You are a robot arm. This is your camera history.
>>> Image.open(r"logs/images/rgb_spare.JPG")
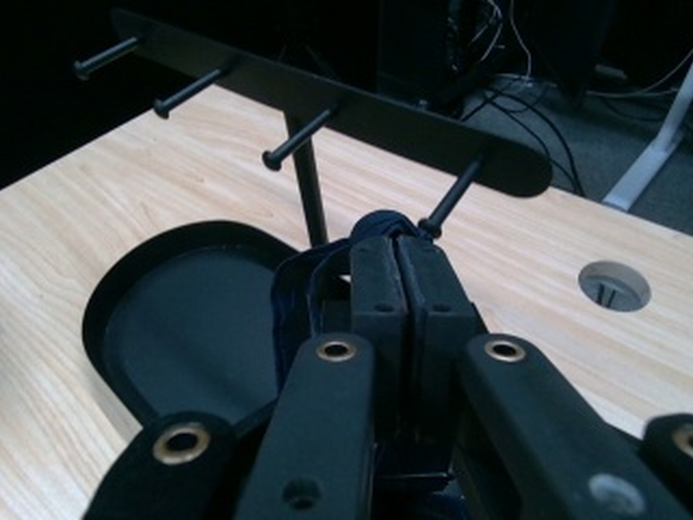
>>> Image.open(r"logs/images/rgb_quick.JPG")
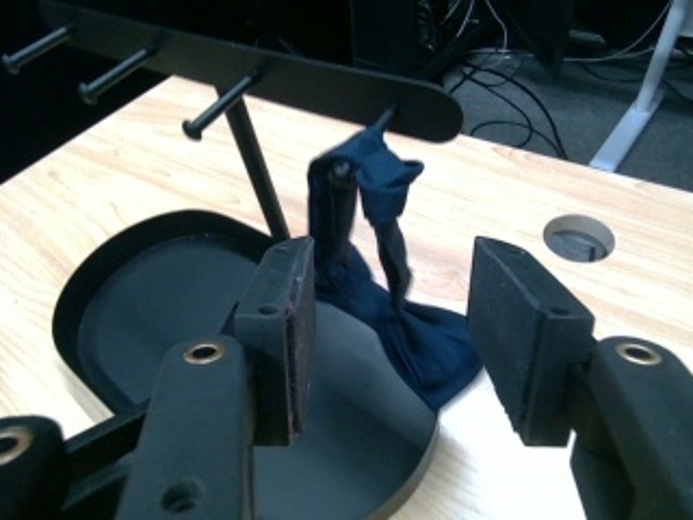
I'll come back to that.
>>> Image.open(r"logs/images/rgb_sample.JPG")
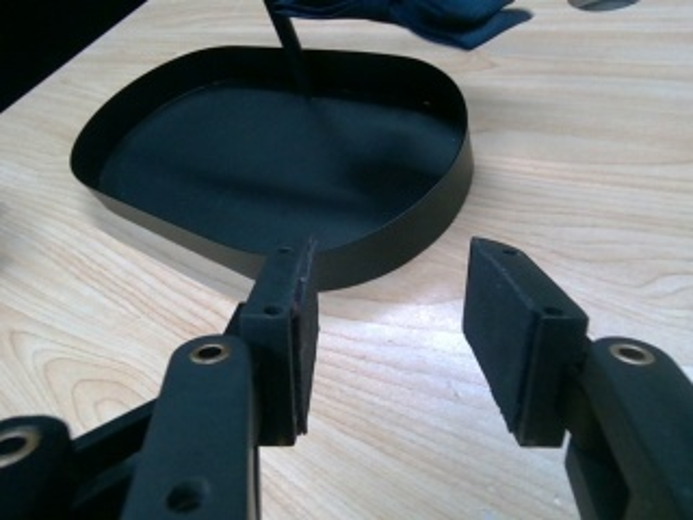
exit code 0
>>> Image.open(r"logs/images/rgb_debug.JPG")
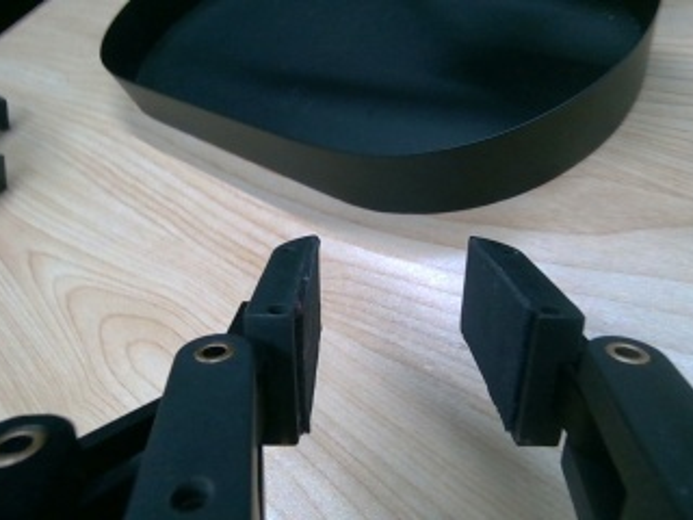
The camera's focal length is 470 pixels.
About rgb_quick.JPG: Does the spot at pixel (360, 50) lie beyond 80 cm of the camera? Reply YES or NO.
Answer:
YES
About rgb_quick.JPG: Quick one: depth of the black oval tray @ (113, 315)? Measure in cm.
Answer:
Around 36.4 cm.
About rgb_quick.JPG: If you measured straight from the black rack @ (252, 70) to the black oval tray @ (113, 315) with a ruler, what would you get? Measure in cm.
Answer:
24.8 cm or so.
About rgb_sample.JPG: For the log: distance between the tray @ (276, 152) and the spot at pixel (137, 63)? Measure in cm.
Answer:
That's roughly 27.9 cm.
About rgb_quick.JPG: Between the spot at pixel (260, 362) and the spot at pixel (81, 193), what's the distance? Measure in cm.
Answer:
About 49.1 cm, straight-line.
